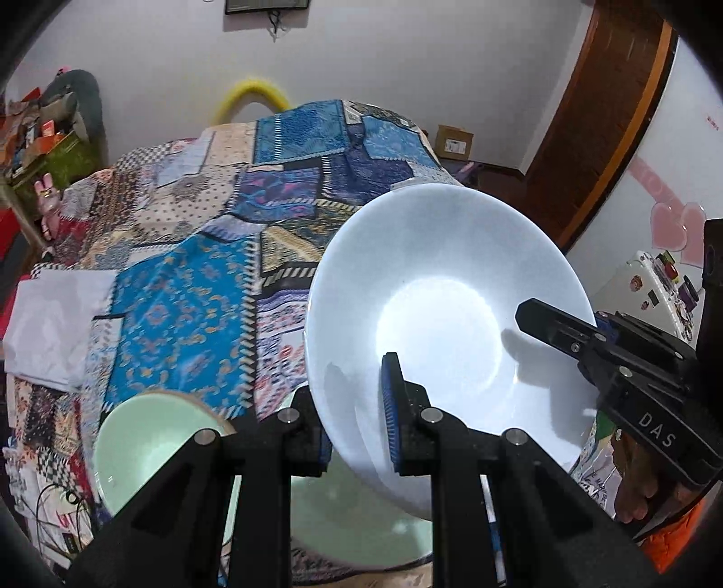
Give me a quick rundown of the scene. A gripper is at a bed or table covered in patchwork fabric, with a white bowl held up close to the camera and pale green dishes below it. Behind are a plain wall, a small cardboard box and a brown wooden door. A second black gripper marked DAS reaches in from the right.
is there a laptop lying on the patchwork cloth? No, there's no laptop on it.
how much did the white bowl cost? Can't tell its price from a photo.
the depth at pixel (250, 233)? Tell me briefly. Pixel (250, 233) lies at roughly 38.7 cm from the camera.
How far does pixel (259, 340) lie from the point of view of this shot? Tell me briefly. The distance between the lens and pixel (259, 340) is 29.1 cm.
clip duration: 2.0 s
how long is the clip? 2.0 s
